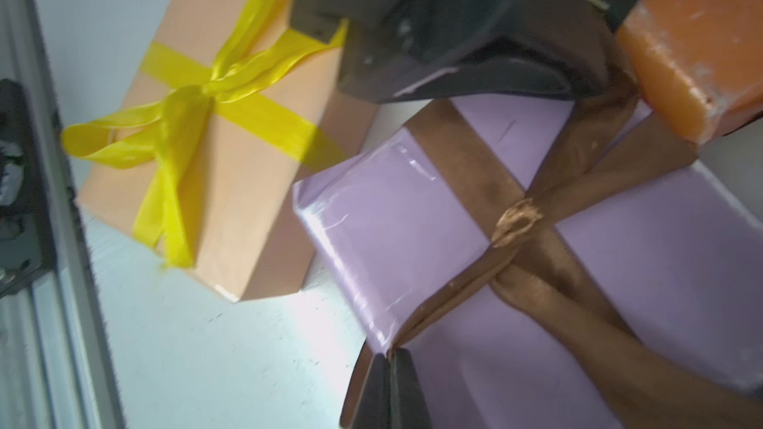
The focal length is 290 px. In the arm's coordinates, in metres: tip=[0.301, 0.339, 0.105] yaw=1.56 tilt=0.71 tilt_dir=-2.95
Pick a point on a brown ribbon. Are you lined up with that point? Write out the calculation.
Brown ribbon: at (670, 408)
Where the gripper would land if lowered vertically: (392, 320)
Offset right in the image ~ 0.092 m
Offset up in the image ~ -0.009 m
Image right, in the arm's axes = (cos(yaw), sin(yaw)) = (cos(1.56), sin(1.56)) = (0.011, 1.000)
Image up, in the arm's axes = (-sin(yaw), cos(yaw)) = (-1.000, 0.011)
Move = offset right * image right + offset up * image up = 0.092 * (0.011, 1.000) + (-0.009) * (-1.000, 0.011) = (0.010, 0.092) m
Goal = tip + move = (0.301, 0.339) + (0.010, 0.092) = (0.311, 0.431) m
Distance to move = sqrt(0.010**2 + 0.092**2) = 0.093 m
Lined up (within 0.02 m)? 0.093 >= 0.02, so no
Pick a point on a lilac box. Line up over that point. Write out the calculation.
Lilac box: at (667, 245)
Where the gripper would land if lowered vertically: (392, 320)
Offset right in the image ~ 0.103 m
Offset up in the image ~ 0.038 m
Image right, in the arm's axes = (cos(yaw), sin(yaw)) = (cos(1.56), sin(1.56)) = (0.011, 1.000)
Image up, in the arm's axes = (-sin(yaw), cos(yaw)) = (-1.000, 0.011)
Move = offset right * image right + offset up * image up = 0.103 * (0.011, 1.000) + 0.038 * (-1.000, 0.011) = (-0.037, 0.103) m
Goal = tip + move = (0.301, 0.339) + (-0.037, 0.103) = (0.264, 0.442) m
Distance to move = sqrt((-0.037)**2 + 0.103**2) = 0.109 m
Lined up before moving (within 0.02 m)? 0.109 >= 0.02, so no
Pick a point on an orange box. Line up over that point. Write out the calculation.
Orange box: at (690, 35)
Where the gripper would land if lowered vertically: (392, 320)
Offset right in the image ~ 0.118 m
Offset up in the image ~ 0.108 m
Image right, in the arm's axes = (cos(yaw), sin(yaw)) = (cos(1.56), sin(1.56)) = (0.011, 1.000)
Image up, in the arm's axes = (-sin(yaw), cos(yaw)) = (-1.000, 0.011)
Move = offset right * image right + offset up * image up = 0.118 * (0.011, 1.000) + 0.108 * (-1.000, 0.011) = (-0.107, 0.119) m
Goal = tip + move = (0.301, 0.339) + (-0.107, 0.119) = (0.194, 0.458) m
Distance to move = sqrt((-0.107)**2 + 0.119**2) = 0.160 m
Lined up before moving (within 0.02 m)? 0.160 >= 0.02, so no
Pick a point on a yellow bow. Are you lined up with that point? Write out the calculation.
Yellow bow: at (219, 90)
Where the gripper would land if lowered vertically: (392, 320)
Offset right in the image ~ -0.086 m
Offset up in the image ~ 0.118 m
Image right, in the arm's axes = (cos(yaw), sin(yaw)) = (cos(1.56), sin(1.56)) = (0.011, 1.000)
Image up, in the arm's axes = (-sin(yaw), cos(yaw)) = (-1.000, 0.011)
Move = offset right * image right + offset up * image up = -0.086 * (0.011, 1.000) + 0.118 * (-1.000, 0.011) = (-0.119, -0.085) m
Goal = tip + move = (0.301, 0.339) + (-0.119, -0.085) = (0.182, 0.254) m
Distance to move = sqrt((-0.119)**2 + (-0.085)**2) = 0.146 m
Lined up (within 0.02 m)? 0.146 >= 0.02, so no
